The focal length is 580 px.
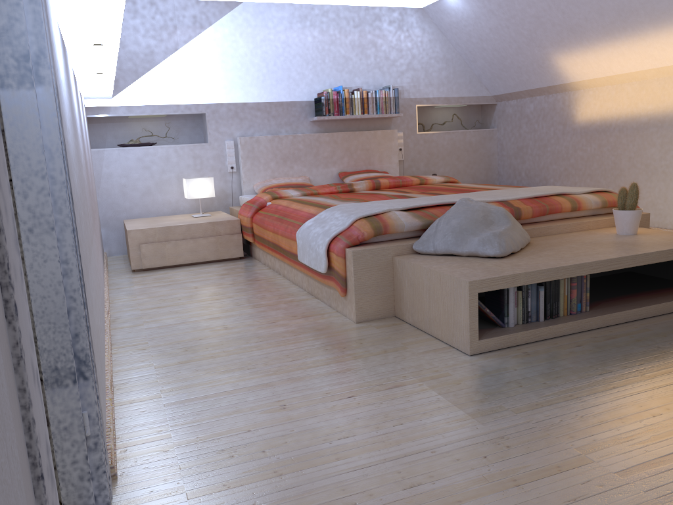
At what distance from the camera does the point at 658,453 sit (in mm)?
1542

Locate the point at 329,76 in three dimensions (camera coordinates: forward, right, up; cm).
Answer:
(574, -7, 173)

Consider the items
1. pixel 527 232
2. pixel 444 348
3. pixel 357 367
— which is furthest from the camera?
pixel 527 232

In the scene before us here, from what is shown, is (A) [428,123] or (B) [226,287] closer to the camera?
(B) [226,287]

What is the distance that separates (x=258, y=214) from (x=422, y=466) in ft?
10.1

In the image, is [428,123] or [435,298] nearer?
[435,298]

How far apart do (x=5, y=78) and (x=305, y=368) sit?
1.46 m

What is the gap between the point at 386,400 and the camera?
6.42ft

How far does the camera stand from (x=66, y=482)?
139cm

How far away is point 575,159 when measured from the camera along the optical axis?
551cm

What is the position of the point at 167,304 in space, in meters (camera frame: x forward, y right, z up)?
(3.41, -0.99, -0.30)

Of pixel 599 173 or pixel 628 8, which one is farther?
pixel 599 173

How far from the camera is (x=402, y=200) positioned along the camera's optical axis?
3.50 metres

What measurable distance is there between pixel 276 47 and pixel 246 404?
4.30 m

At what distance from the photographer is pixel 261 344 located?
8.50 ft

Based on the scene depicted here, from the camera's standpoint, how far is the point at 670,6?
4.00 meters

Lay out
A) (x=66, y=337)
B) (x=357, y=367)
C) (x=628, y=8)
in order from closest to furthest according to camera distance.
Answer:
(x=66, y=337), (x=357, y=367), (x=628, y=8)

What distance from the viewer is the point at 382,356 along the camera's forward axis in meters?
2.37

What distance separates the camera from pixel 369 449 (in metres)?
1.65

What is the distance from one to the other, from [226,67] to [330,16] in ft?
3.80

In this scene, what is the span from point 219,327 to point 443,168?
408 cm

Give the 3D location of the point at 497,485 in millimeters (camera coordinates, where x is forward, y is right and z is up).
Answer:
(1440, 397, -576)

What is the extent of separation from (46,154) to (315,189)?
350 cm
